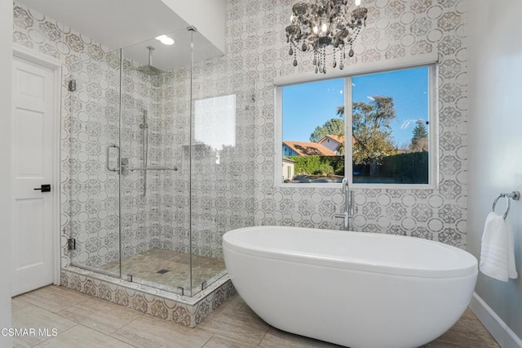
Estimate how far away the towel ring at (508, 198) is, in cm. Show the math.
Opposite edges: (520, 192), (502, 216)
True size ≈ 17.8 cm
Apparent size = √((520 - 502)² + (216 - 192)²) = 30 px
Focal length ≈ 250 px
Distance from the camera = focal length · true size / apparent size = 250 · 17.8 / 30 = 148.3 cm
